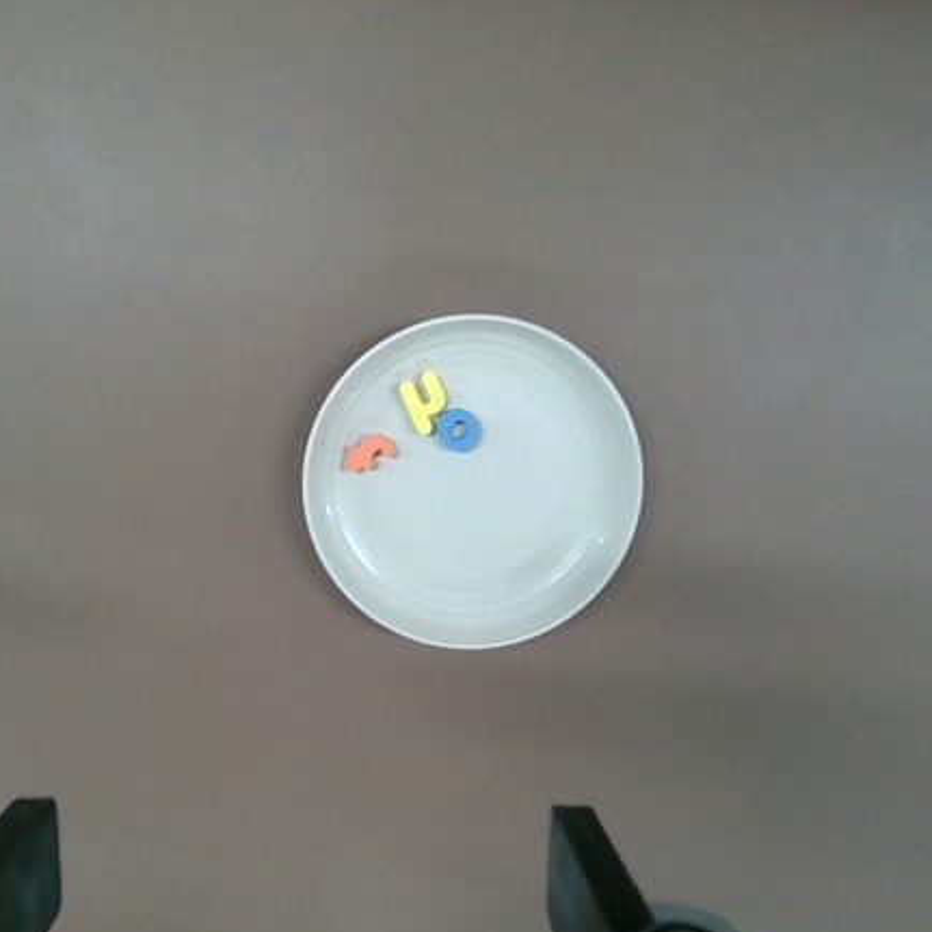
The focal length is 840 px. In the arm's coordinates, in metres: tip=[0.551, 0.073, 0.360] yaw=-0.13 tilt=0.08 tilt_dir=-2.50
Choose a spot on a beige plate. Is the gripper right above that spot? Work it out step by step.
Beige plate: at (535, 580)
Where the gripper would land: (377, 515)
Error right in the picture ≈ 0.096 m
Error up in the picture ≈ -0.041 m
Picture right, in the arm's axes = (cos(yaw), sin(yaw)) = (cos(-0.13), sin(-0.13)) = (0.992, -0.130)
Picture up, in the arm's axes = (-sin(yaw), cos(yaw)) = (0.130, 0.992)
Move = error right × picture right + error up × picture up = 0.096 × (0.992, -0.130) + (-0.041) × (0.130, 0.992) = (0.090, -0.053) m
Goal = tip + move = (0.551, 0.073) + (0.090, -0.053) = (0.641, 0.020) m
Length of the move = √(0.090² + (-0.053)²) = 0.104 m
Lined up (within 0.02 m)? 0.104 ≥ 0.02, so no
